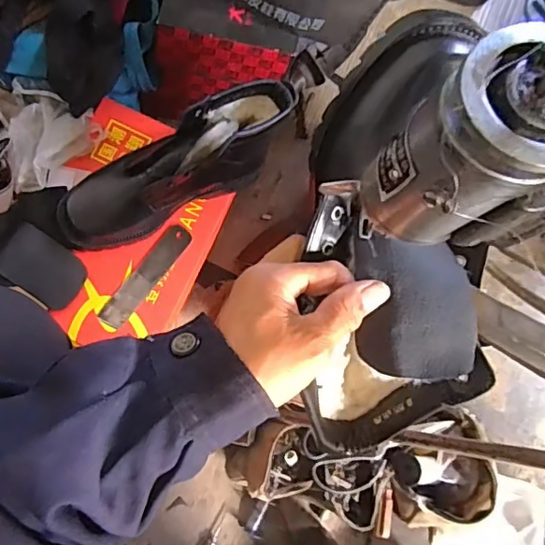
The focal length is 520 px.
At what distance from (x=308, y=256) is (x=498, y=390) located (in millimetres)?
617

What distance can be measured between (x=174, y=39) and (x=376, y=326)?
0.45m

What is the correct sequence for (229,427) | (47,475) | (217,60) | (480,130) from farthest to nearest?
(217,60) > (229,427) > (47,475) > (480,130)

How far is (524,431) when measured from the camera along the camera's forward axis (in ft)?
2.92

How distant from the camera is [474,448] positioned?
0.54 m

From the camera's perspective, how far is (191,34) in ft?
2.05

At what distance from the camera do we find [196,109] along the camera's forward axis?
0.55m

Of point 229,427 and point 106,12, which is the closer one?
point 229,427

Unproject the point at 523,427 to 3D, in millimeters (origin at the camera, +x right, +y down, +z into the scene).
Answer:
(348, 230, 890)

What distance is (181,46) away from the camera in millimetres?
640

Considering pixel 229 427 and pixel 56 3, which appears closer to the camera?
pixel 229 427

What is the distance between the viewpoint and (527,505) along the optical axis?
795 mm

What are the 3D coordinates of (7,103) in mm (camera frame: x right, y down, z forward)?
(-355, -227, 636)

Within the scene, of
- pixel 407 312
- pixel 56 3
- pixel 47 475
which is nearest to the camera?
pixel 47 475

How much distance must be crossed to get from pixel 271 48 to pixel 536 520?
68.5cm

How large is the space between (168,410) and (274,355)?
70 mm

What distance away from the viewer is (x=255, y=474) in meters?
0.69

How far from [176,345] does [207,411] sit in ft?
0.17

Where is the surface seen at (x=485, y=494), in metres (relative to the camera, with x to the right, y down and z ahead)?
(0.251, 0.282, 0.747)

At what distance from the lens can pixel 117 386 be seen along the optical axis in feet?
0.95

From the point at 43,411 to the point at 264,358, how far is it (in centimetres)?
13.0

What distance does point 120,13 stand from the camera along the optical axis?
0.61 m

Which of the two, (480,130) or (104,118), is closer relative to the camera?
(480,130)
